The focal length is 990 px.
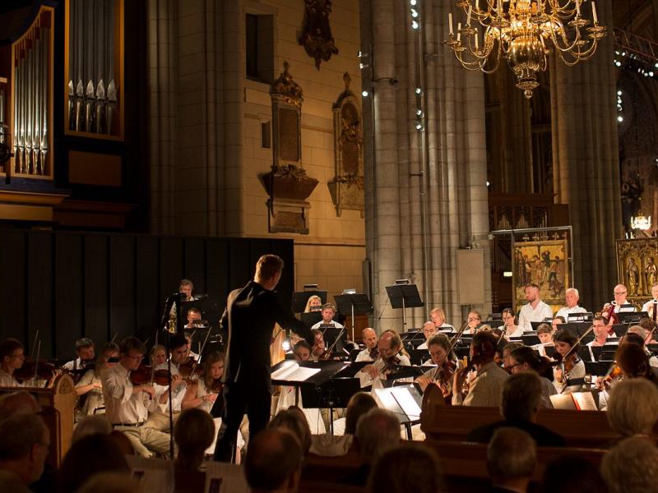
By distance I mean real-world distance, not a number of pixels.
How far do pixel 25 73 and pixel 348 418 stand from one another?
12.0 meters

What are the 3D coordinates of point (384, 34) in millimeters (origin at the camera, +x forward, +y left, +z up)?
(15469, -871, 3317)

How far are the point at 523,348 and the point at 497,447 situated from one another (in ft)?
11.3

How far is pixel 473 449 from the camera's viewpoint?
4531 millimetres

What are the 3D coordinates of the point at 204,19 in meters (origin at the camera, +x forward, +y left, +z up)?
(17.08, 2.12, 3.88)

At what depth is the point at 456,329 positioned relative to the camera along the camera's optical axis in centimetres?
1531

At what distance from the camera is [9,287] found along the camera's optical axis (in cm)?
1381

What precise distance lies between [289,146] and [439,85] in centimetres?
391

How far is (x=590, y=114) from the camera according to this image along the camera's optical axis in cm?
2014

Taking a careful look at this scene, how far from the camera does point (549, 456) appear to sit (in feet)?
14.3

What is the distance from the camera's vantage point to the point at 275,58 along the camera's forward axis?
1819 centimetres

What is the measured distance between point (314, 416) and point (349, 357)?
729 mm

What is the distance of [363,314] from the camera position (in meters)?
16.3

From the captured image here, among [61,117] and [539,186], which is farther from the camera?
[539,186]

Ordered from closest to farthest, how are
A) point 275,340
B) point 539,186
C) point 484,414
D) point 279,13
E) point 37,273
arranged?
point 484,414, point 275,340, point 37,273, point 279,13, point 539,186

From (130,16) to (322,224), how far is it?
517 cm

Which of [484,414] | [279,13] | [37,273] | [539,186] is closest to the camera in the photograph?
[484,414]

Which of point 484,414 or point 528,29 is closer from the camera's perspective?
point 484,414

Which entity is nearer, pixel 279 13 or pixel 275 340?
pixel 275 340

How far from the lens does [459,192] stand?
50.9 ft

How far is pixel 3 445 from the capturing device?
3.75 meters

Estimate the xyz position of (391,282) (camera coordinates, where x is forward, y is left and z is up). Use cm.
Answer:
(1531, -98, -55)

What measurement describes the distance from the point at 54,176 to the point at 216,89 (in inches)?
123
